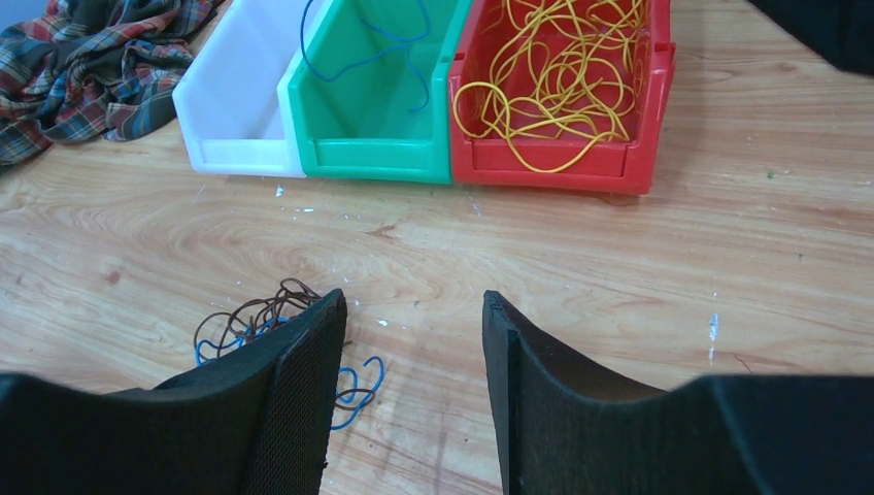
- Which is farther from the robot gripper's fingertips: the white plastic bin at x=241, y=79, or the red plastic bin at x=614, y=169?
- the white plastic bin
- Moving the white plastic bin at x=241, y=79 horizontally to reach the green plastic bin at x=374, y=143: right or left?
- right
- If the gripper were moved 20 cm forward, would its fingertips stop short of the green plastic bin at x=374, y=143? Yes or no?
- no
